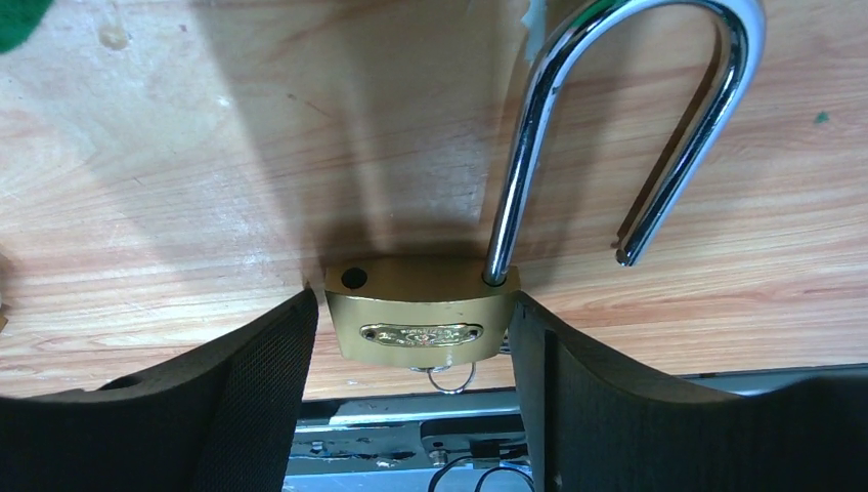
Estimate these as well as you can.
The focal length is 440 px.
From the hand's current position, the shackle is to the right.
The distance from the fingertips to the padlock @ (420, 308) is one inch.
